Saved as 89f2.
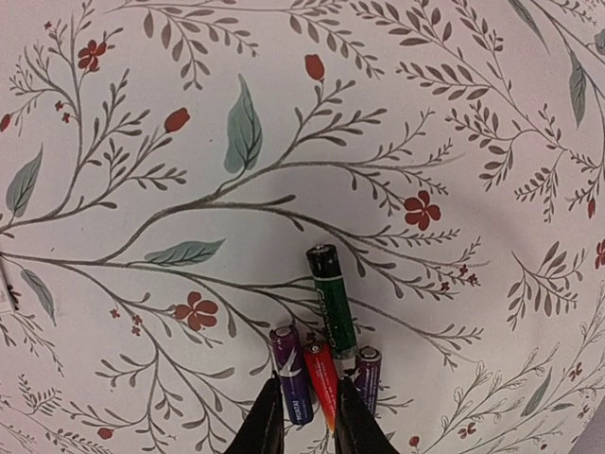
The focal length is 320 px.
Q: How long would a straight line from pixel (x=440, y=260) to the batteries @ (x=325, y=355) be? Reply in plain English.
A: Roughly 6 centimeters in a straight line.
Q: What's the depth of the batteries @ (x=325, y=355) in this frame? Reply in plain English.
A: I'd estimate 11 centimeters.
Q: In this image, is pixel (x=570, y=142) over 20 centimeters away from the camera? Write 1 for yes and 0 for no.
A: 0
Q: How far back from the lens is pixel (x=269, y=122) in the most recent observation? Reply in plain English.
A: Depth: 10 centimeters.
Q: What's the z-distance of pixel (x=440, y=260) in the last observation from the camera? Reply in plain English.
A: 12 centimeters or so.
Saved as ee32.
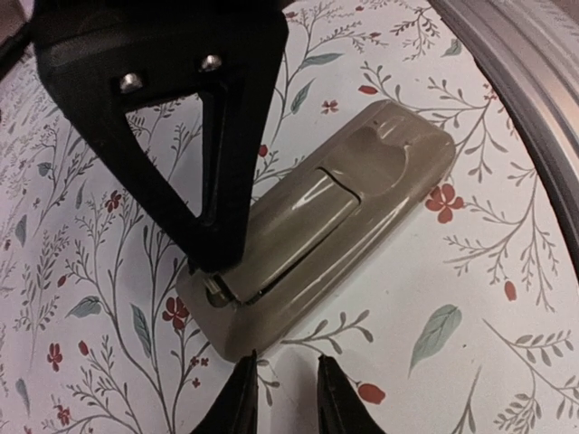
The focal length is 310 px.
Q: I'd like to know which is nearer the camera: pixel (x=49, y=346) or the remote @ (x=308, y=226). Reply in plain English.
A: That would be the remote @ (x=308, y=226).
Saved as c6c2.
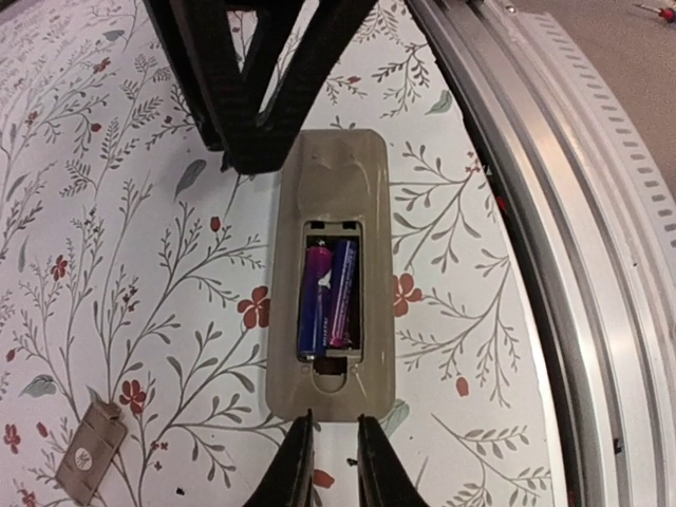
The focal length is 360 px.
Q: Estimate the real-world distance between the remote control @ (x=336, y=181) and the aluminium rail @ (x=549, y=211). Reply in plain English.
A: I get 12 centimeters.
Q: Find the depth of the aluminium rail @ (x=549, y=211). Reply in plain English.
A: Estimated at 17 centimeters.
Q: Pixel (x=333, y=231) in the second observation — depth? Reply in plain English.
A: I'd estimate 11 centimeters.
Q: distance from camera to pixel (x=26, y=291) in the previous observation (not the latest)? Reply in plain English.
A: The camera is 16 centimeters from pixel (x=26, y=291) in the previous observation (not the latest).
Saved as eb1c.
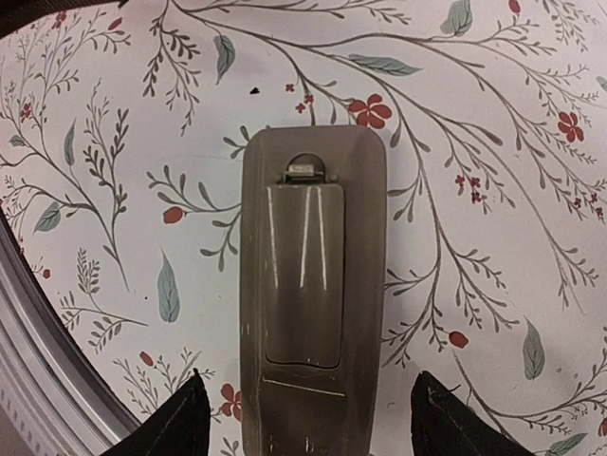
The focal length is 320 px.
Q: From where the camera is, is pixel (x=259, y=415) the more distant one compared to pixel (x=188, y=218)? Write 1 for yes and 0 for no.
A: 0
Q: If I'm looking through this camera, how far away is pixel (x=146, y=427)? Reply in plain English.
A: That's 6 centimeters.
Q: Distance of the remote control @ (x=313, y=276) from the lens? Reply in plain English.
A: Depth: 9 centimeters.
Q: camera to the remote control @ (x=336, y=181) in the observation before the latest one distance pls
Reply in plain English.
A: The remote control @ (x=336, y=181) in the observation before the latest one sits about 15 centimeters away.
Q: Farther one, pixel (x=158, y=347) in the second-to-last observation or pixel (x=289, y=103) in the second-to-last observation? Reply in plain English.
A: Pixel (x=158, y=347) in the second-to-last observation is further.
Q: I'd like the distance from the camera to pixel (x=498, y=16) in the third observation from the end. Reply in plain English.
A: Roughly 17 centimeters from the viewpoint.
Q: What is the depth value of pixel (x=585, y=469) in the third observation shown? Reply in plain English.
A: Approximately 12 centimeters.
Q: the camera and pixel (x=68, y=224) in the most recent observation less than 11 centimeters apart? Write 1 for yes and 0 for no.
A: 0
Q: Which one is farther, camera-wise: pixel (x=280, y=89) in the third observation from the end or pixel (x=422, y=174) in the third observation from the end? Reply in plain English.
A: Pixel (x=280, y=89) in the third observation from the end, I'd say.
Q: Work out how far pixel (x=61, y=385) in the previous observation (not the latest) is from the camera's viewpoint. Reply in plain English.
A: Approximately 14 centimeters.
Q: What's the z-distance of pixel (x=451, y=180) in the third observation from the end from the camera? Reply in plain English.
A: About 13 centimeters from the camera.
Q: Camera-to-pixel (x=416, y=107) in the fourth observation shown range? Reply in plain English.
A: The depth is 11 centimeters.
